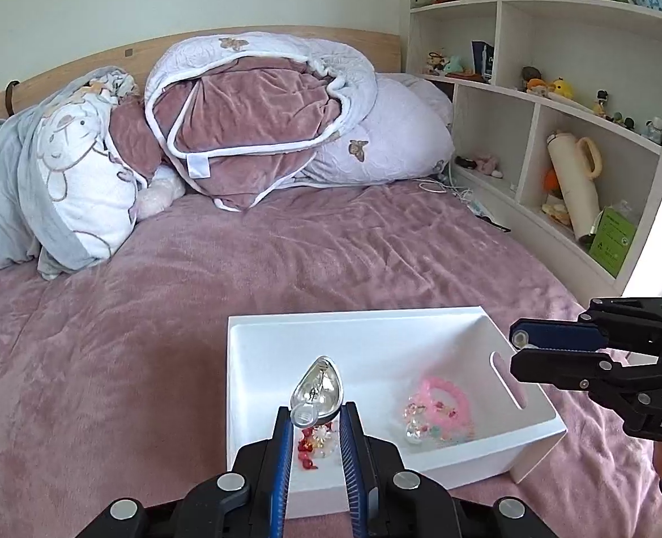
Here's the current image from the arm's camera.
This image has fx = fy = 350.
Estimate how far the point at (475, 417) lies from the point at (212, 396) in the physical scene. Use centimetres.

Looks like 30.4 centimetres.

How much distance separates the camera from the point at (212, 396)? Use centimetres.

The depth is 33.7 centimetres.

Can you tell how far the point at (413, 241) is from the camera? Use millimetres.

Somewhere near 713 millimetres.

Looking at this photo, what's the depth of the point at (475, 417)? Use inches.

The depth is 14.1 inches.

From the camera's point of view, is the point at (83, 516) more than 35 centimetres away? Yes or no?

no

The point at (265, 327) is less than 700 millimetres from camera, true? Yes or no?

yes

